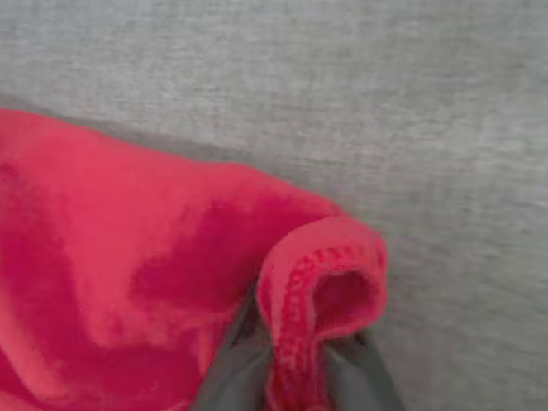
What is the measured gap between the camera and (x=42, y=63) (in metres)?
0.122

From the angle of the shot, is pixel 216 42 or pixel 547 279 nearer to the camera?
pixel 547 279

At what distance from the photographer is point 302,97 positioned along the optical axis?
9.5 cm

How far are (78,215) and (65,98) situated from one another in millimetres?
36

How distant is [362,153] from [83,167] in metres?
0.071

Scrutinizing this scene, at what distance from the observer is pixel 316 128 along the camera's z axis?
9.4cm

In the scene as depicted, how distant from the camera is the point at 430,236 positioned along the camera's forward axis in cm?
8.7

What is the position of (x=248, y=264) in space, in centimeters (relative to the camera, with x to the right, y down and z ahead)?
(-0.6, 1.3, 9.3)

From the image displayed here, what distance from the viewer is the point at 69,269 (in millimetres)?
109

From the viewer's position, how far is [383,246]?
8.5 cm

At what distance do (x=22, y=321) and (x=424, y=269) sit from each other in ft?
0.321

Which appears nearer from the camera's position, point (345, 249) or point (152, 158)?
point (345, 249)

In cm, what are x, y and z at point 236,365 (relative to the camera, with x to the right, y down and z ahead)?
(-0.6, 2.7, 6.9)

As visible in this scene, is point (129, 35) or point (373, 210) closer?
point (373, 210)

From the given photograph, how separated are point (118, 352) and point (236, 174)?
55mm

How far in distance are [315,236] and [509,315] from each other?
0.145 feet

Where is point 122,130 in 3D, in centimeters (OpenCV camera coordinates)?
(-4.1, -2.0, 11.3)

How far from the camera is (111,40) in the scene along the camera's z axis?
113 millimetres

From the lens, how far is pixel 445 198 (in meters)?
0.086

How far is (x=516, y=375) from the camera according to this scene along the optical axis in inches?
3.26
